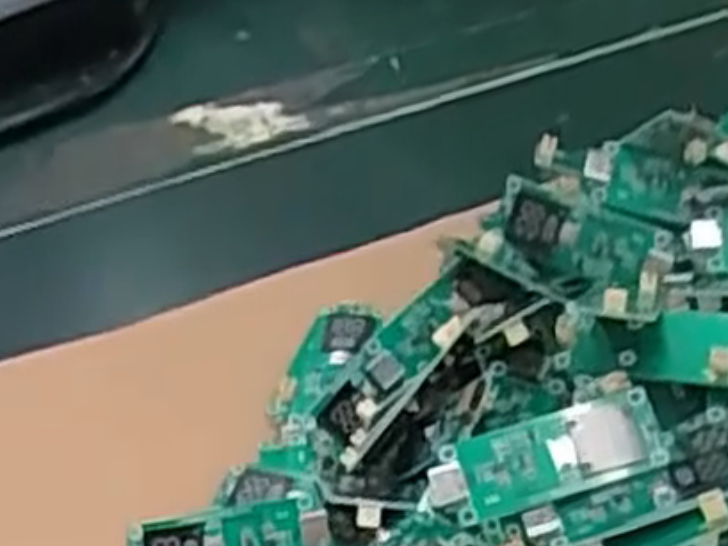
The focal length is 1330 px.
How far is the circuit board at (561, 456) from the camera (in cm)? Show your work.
Edge pixels: (424, 500), (659, 423)
Real size ~ 5.4 cm
Apparent size = sqrt((659 - 424)**2 + (500 - 423)**2) = 247 px
Distance from the camera = focal length * real size / apparent size = 1330 * 5.4 / 247 = 29.1 cm
